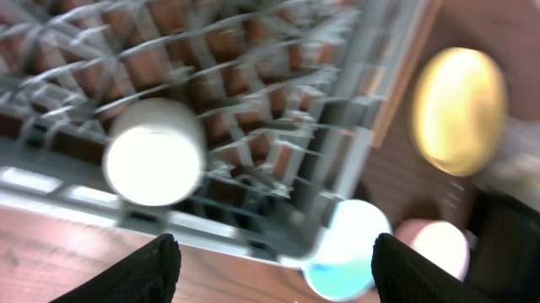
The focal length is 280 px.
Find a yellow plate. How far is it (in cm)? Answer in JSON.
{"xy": [460, 93], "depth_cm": 41.9}
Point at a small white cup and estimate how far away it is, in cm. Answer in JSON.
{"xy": [154, 156], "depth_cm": 17.2}
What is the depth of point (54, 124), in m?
0.222
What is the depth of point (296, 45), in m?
0.299
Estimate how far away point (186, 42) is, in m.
0.259
